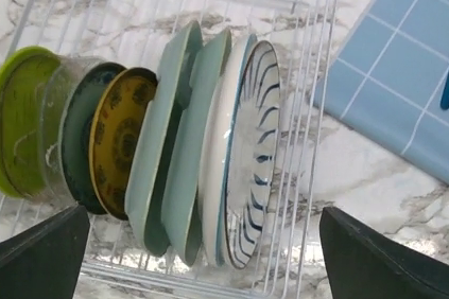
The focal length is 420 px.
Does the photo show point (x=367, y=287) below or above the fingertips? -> Point (x=367, y=287) appears below the fingertips in the photo.
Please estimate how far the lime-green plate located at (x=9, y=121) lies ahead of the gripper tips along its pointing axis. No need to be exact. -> Roughly 18 centimeters.
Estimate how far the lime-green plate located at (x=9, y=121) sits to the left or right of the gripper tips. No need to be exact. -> Probably 17 centimeters left.
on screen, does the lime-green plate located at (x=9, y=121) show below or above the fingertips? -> The lime-green plate located at (x=9, y=121) appears above the fingertips in the 2D image.
